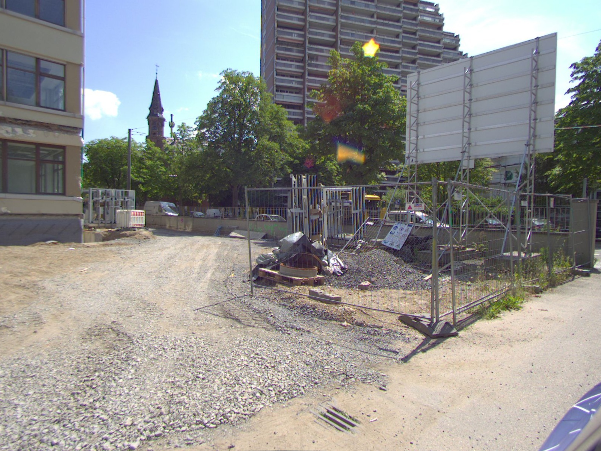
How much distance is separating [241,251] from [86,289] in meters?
7.87

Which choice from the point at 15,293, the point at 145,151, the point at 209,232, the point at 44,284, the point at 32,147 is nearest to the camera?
the point at 15,293

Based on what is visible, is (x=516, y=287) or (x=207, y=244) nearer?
(x=516, y=287)

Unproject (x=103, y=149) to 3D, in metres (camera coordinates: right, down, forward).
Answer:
(-27.40, -10.13, 50.81)

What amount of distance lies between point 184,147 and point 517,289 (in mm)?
36910

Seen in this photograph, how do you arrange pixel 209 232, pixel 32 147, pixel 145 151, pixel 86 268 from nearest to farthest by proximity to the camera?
pixel 86 268
pixel 32 147
pixel 209 232
pixel 145 151

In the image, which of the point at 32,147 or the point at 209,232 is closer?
the point at 32,147

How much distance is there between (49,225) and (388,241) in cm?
1687

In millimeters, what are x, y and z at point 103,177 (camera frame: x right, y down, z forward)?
(-27214, -6387, 50348)

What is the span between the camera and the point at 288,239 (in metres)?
8.57

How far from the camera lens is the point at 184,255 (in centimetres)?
1302

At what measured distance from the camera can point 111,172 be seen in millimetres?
52741

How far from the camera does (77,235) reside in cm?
1943

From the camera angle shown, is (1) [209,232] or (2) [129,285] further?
(1) [209,232]

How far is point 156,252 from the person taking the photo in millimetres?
13520

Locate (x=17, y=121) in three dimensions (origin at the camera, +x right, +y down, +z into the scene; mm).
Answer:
(-13742, -4864, 17495)

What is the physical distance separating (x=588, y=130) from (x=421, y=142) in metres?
18.3

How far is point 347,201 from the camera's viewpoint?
51.4ft

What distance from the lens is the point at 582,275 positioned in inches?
376

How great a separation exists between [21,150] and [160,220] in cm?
1389

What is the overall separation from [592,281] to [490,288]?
286 cm

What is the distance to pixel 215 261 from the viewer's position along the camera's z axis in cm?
1144

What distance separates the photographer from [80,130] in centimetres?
1963
